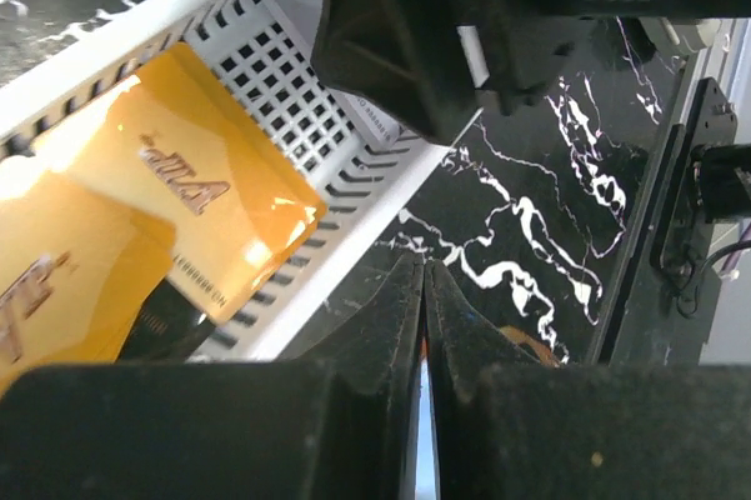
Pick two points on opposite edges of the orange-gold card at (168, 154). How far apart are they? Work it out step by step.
Physical size ≈ 8.4 cm
Opposite edges: (105, 94), (281, 262)
Apparent size = √((281 − 105)² + (262 − 94)²) = 243 px
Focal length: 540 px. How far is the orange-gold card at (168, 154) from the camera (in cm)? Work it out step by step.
Depth = focal length × physical size / apparent size = 540 × 8.4 / 243 = 18.7 cm
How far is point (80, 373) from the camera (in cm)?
3.4
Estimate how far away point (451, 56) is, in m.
0.151
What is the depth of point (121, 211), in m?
0.177
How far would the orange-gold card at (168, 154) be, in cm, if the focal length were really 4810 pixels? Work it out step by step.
Depth = focal length × physical size / apparent size = 4810 × 8.4 / 243 = 166.3 cm
